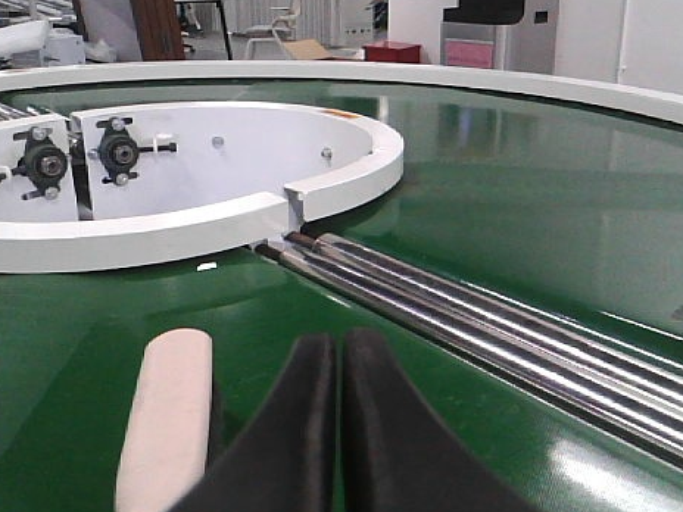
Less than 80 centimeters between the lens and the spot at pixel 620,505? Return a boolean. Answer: True
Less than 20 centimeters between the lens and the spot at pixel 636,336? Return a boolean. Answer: False
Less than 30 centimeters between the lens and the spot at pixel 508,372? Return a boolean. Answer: False
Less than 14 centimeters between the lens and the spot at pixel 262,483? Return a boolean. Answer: True
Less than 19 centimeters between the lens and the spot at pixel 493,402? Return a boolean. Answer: False
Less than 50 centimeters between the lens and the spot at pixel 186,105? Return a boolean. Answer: False
